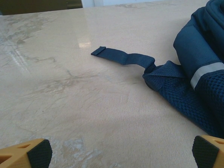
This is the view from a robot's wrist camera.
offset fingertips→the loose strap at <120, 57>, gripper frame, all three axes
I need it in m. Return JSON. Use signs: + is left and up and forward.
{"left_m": -0.001, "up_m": 0.015, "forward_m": 0.163}
